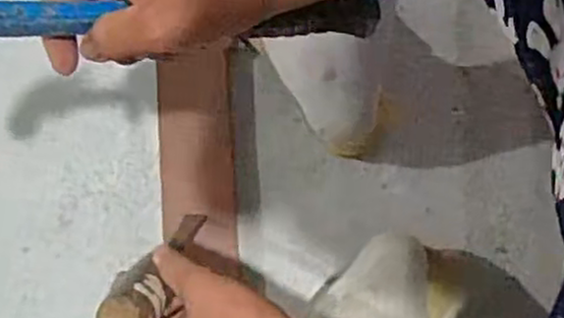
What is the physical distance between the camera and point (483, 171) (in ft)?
2.173

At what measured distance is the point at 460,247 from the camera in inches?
25.82

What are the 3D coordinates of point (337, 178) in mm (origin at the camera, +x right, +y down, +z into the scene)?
(50, 18, 674)

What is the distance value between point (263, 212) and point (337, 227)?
0.067m

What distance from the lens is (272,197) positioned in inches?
26.42

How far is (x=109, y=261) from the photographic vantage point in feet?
2.210

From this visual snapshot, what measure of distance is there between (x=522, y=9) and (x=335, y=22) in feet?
0.357

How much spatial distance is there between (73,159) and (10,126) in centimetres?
6.6

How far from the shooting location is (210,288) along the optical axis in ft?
1.437

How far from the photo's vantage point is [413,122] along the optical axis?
671mm

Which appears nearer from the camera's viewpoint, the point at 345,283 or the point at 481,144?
the point at 345,283

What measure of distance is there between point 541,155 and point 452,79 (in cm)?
10.3

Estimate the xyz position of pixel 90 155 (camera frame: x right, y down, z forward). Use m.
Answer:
(-0.172, -0.003, 0.686)

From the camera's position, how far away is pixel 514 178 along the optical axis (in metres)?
0.657

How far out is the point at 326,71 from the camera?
58.6cm

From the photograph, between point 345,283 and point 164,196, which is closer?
point 345,283

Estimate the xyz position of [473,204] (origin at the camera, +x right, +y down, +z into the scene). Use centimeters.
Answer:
(17.0, 4.0, 66.1)

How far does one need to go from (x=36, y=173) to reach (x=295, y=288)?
0.836ft

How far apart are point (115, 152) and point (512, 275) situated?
36.8 cm

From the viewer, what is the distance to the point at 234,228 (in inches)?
25.97

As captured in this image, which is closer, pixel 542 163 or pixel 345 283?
pixel 345 283
